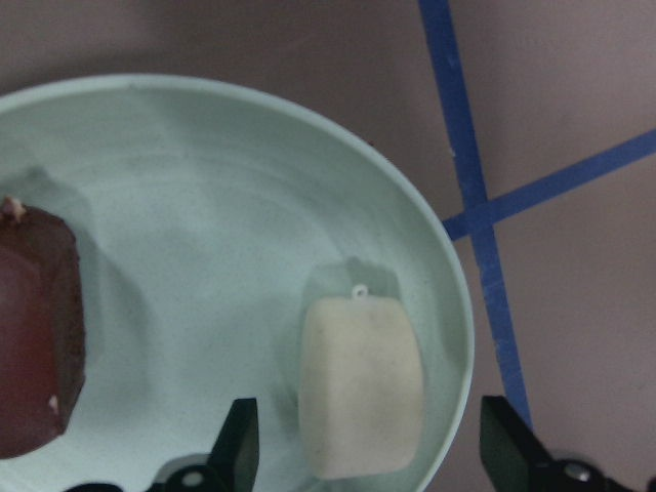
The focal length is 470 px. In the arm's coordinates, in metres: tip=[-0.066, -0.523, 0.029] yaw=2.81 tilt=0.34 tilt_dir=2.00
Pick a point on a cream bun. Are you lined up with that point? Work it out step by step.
Cream bun: pixel (360, 387)
Spot straight below the gripper: (367, 417)
Offset right in the picture ≈ -0.005 m
Offset up in the picture ≈ 0.018 m
Picture right, in the arm's axes = (cos(yaw), sin(yaw)) = (cos(2.81), sin(2.81)) = (-0.946, 0.326)
Picture up, in the arm's axes = (-sin(yaw), cos(yaw)) = (-0.326, -0.946)
Move = offset right × picture right + offset up × picture up = -0.005 × (-0.946, 0.326) + 0.018 × (-0.326, -0.946) = (-0.001, -0.019) m
Goal = tip + move = (-0.066, -0.523) + (-0.001, -0.019) = (-0.067, -0.542) m
Length of the move = √((-0.001)² + (-0.019)²) = 0.019 m
Lined up (within 0.02 m)? 0.019 < 0.02, so yes
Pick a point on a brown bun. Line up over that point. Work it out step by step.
Brown bun: pixel (36, 329)
Spot straight below the gripper: (367, 417)
Offset right in the picture ≈ -0.089 m
Offset up in the picture ≈ 0.052 m
Picture right, in the arm's axes = (cos(yaw), sin(yaw)) = (cos(2.81), sin(2.81)) = (-0.946, 0.326)
Picture up, in the arm's axes = (-sin(yaw), cos(yaw)) = (-0.326, -0.946)
Move = offset right × picture right + offset up × picture up = -0.089 × (-0.946, 0.326) + 0.052 × (-0.326, -0.946) = (0.067, -0.078) m
Goal = tip + move = (-0.066, -0.523) + (0.067, -0.078) = (0.001, -0.601) m
Length of the move = √(0.067² + (-0.078)²) = 0.103 m
Lined up before the move (within 0.02 m)? 0.103 ≥ 0.02, so no
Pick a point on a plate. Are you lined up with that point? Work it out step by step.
Plate: pixel (205, 183)
Spot straight below the gripper: (367, 417)
Offset right in the picture ≈ -0.046 m
Offset up in the picture ≈ 0.078 m
Picture right, in the arm's axes = (cos(yaw), sin(yaw)) = (cos(2.81), sin(2.81)) = (-0.946, 0.326)
Picture up, in the arm's axes = (-sin(yaw), cos(yaw)) = (-0.326, -0.946)
Move = offset right × picture right + offset up × picture up = -0.046 × (-0.946, 0.326) + 0.078 × (-0.326, -0.946) = (0.018, -0.089) m
Goal = tip + move = (-0.066, -0.523) + (0.018, -0.089) = (-0.048, -0.612) m
Length of the move = √(0.018² + (-0.089)²) = 0.091 m
Lined up (within 0.02 m)? 0.091 ≥ 0.02, so no
